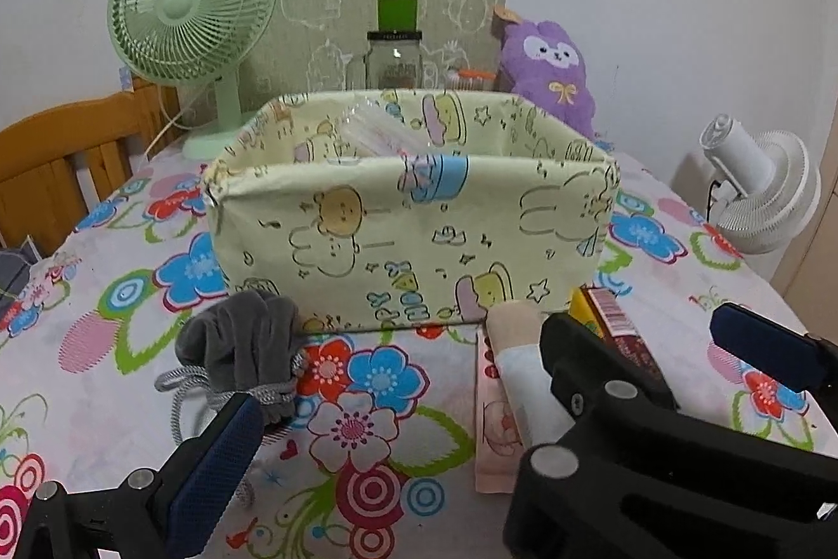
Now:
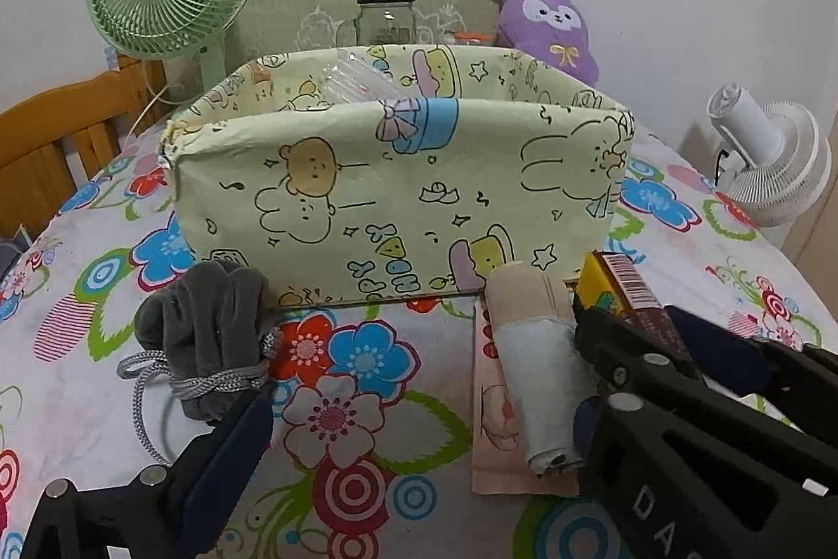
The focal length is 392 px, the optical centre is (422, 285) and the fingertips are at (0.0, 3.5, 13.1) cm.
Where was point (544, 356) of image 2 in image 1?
[537, 376]
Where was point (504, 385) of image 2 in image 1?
[504, 401]
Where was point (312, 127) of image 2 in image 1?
[343, 178]
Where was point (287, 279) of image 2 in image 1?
[312, 307]
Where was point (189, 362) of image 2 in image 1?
[227, 377]
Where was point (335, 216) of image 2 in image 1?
[359, 253]
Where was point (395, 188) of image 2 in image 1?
[411, 231]
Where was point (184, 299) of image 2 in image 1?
[225, 322]
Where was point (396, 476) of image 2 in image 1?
[409, 478]
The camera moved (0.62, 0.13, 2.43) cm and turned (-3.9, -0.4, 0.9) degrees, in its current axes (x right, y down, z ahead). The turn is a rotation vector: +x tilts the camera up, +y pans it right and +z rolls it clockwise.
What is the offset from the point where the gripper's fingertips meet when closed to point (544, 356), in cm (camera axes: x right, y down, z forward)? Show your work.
Same point in image 1: (537, 376)
Lens distortion: small
Without the rotation = (537, 376) rotated by (3.9, 0.4, -0.9) degrees = (540, 347)
Shift in y = 347 - 356 = -9 px, too small to triangulate
Depth by eye: about 13.5 cm
Right of the camera: about 4.4 cm
Down from the camera: about 2.6 cm
From the fingertips = (right, down, depth) - fingertips = (4.4, 2.6, 13.5) - (0.0, 3.5, 13.1) = (4.4, -0.9, 0.4) cm
Is that point where the fingertips would close? maybe
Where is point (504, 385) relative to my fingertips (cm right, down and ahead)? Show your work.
Same point in image 1: (504, 401)
Lens distortion: too large to triangulate
Depth by eye: about 14.4 cm
Right of the camera: about 3.1 cm
Down from the camera: about 3.8 cm
From the fingertips = (right, down, depth) - fingertips = (3.1, 3.8, 14.4) - (0.0, 3.5, 13.1) = (3.1, 0.3, 1.3) cm
Is that point where the fingertips would close? maybe
